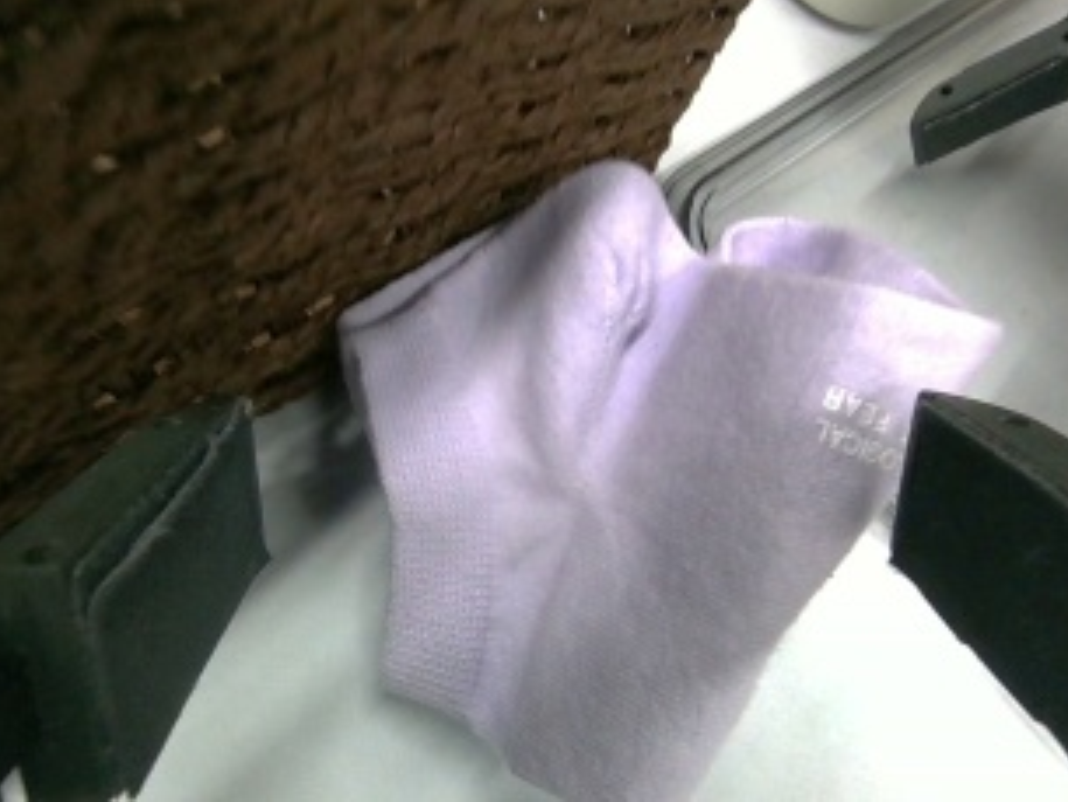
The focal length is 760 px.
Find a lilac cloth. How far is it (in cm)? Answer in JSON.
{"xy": [635, 397], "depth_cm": 12.8}
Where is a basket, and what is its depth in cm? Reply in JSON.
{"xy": [113, 162], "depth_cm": 7.1}
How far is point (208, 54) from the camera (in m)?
0.068
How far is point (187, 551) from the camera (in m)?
0.074
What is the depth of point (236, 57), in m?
0.070
